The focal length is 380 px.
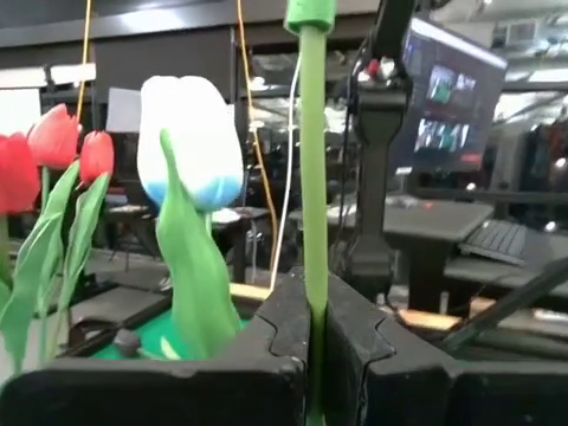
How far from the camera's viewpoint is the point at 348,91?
602 millimetres

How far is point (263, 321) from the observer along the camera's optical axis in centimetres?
7.0

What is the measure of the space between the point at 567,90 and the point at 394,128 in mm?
3666

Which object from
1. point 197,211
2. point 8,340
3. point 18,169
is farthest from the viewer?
point 8,340

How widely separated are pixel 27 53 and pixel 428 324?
4523mm

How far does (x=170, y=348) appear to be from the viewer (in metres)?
0.592

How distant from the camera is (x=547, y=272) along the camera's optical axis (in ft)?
1.827

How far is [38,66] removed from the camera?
3741mm

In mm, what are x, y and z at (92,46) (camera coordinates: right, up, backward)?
(-1793, 1559, -3546)

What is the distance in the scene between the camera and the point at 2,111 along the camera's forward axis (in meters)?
3.561

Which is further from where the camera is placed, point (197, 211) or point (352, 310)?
point (197, 211)

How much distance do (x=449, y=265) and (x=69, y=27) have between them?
4.058 meters

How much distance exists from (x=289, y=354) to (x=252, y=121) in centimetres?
346.9

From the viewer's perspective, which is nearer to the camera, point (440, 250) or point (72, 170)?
point (72, 170)

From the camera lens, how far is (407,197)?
4.182 feet

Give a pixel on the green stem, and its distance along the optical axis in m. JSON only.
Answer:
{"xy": [311, 278], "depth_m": 0.087}

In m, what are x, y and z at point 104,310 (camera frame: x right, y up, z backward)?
(-1.272, -0.693, -2.676)

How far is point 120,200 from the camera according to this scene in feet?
7.941
